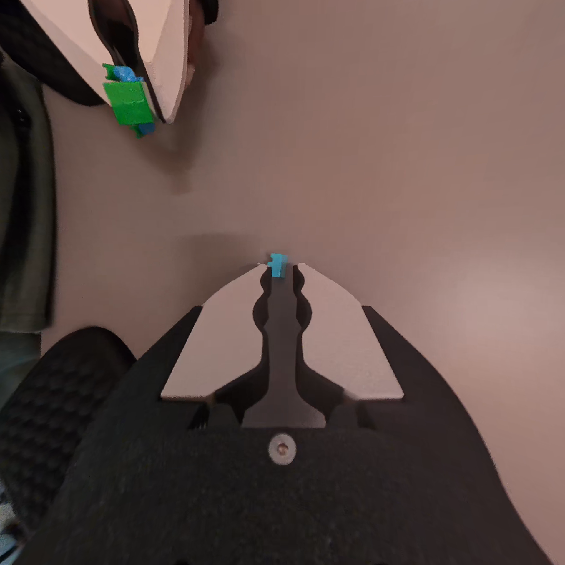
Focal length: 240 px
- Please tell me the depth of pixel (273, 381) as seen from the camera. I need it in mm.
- In this image, the depth of pixel (273, 381) is roughly 164 millimeters.
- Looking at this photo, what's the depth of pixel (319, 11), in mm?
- The camera sees pixel (319, 11) at a depth of 156 millimeters.
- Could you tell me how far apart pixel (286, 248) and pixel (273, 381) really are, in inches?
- Pixel (286, 248) and pixel (273, 381) are 4 inches apart.
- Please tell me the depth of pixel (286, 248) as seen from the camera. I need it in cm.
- The camera is separated from pixel (286, 248) by 16 centimeters.
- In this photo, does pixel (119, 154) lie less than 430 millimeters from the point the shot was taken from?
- Yes.
